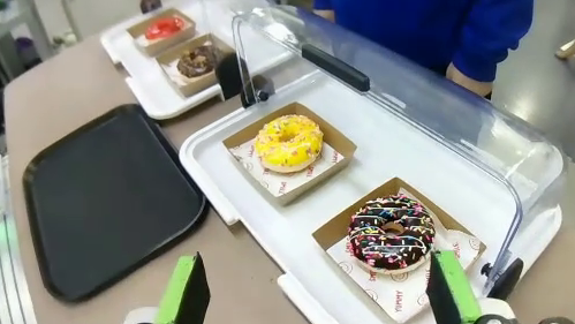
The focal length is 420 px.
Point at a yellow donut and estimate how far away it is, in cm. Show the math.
Pixel: (288, 144)
Edge pixels: (255, 144), (322, 144)
Span in pixels = 322 - 255 = 67 px
Real span ≈ 9.1 cm
Distance from the camera = focal length * real span / span in pixels = 420 * 9.1 / 67 = 57.0 cm
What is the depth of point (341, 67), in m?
0.38
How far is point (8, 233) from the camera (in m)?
0.62
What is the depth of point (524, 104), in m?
1.94
